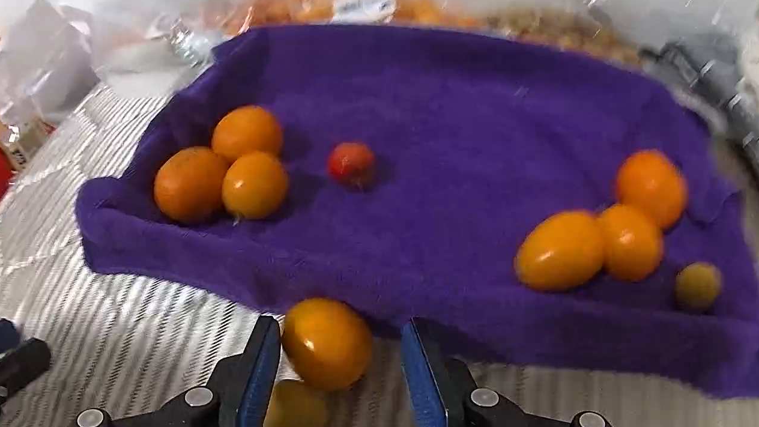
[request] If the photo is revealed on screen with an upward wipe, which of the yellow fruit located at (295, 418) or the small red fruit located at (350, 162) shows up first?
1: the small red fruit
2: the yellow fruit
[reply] 2
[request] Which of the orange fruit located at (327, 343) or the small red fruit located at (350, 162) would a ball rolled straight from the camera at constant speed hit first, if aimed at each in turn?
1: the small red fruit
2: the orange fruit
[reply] 2
